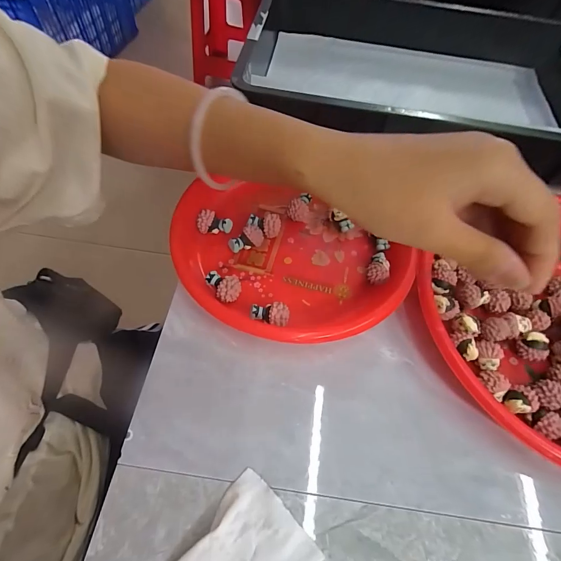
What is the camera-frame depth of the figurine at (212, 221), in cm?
28.2
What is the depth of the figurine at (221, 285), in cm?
25.3
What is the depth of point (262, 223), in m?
0.275
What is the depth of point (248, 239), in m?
0.268
